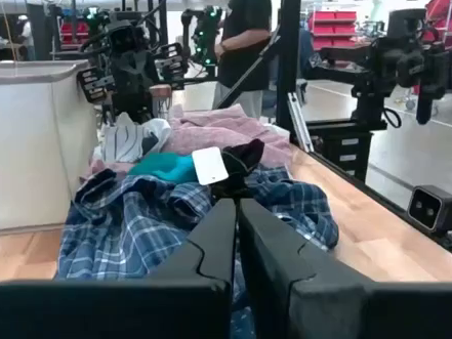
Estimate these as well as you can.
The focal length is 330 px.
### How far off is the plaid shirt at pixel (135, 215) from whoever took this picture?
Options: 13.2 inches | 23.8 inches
13.2 inches

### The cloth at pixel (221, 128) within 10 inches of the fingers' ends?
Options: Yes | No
No

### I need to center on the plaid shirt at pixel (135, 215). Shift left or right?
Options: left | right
left

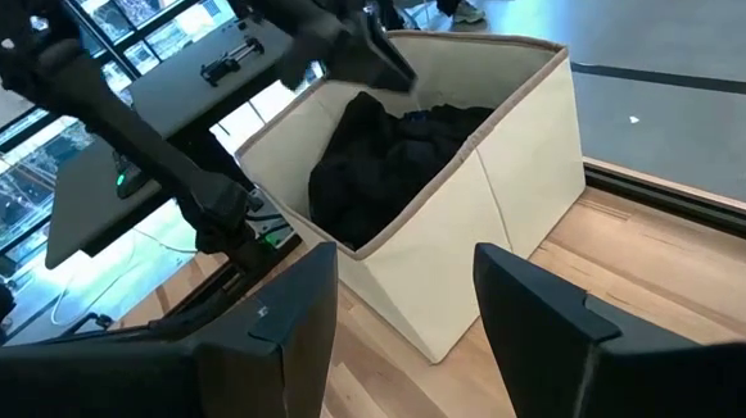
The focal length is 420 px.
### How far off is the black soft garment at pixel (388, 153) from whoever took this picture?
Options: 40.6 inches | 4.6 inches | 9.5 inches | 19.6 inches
19.6 inches

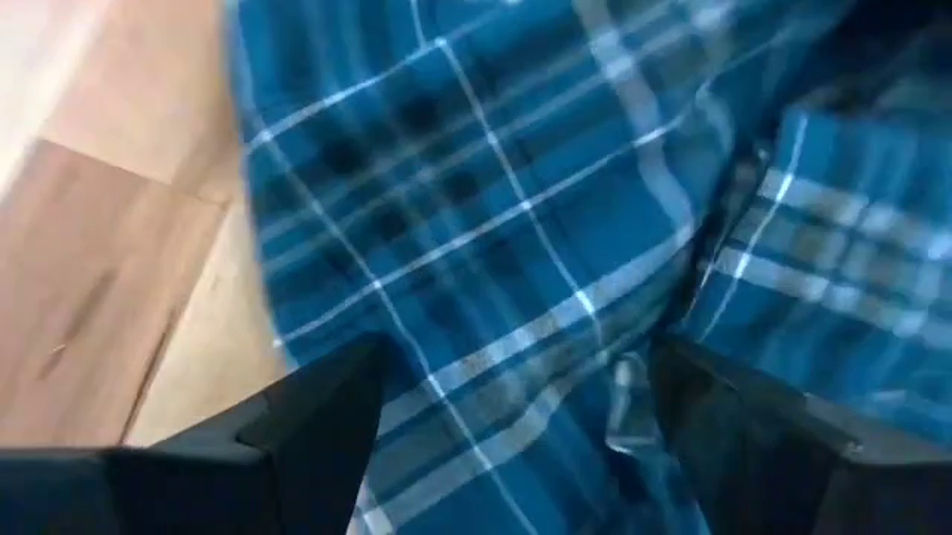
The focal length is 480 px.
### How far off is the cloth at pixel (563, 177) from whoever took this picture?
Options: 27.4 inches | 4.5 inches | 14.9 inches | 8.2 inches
4.5 inches

